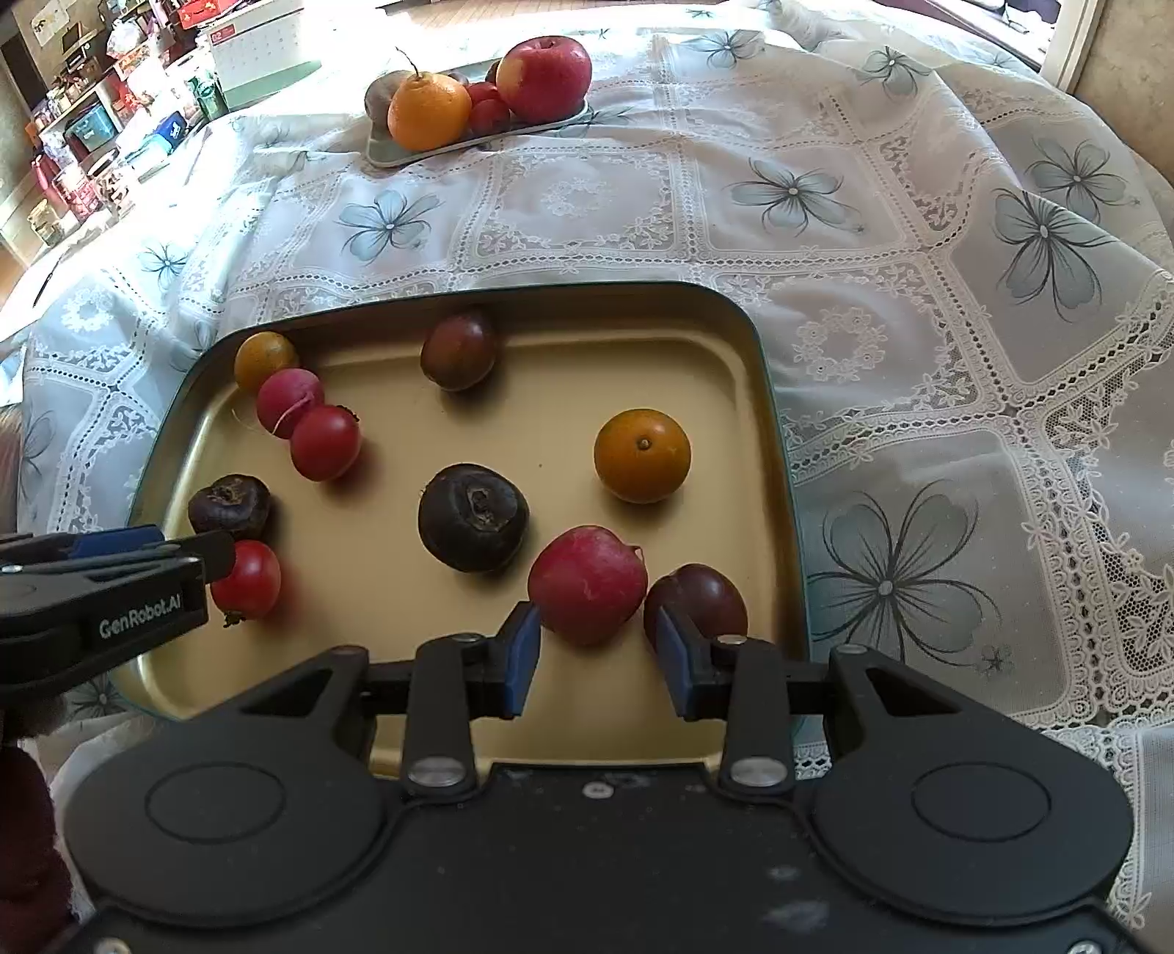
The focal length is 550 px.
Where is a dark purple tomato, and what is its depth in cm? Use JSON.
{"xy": [459, 351], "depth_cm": 24.2}
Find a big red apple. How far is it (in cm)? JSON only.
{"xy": [551, 78], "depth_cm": 33.1}
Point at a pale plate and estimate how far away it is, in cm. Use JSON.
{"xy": [400, 156], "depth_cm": 37.2}
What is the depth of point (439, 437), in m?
0.251
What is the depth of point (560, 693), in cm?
20.0
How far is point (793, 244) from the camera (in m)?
0.279
